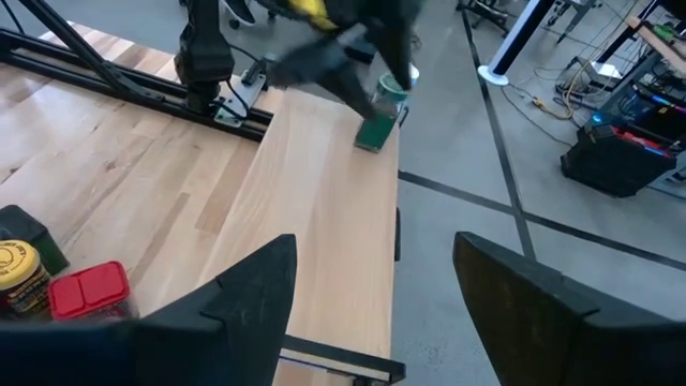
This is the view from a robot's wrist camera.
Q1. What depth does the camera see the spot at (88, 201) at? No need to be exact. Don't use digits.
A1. Five hundred three millimetres.

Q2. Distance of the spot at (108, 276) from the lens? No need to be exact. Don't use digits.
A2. Three hundred seventy-two millimetres.

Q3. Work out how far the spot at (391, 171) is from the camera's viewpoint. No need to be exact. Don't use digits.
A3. Five hundred sixteen millimetres.

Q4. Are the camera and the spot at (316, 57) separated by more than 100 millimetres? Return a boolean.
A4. True

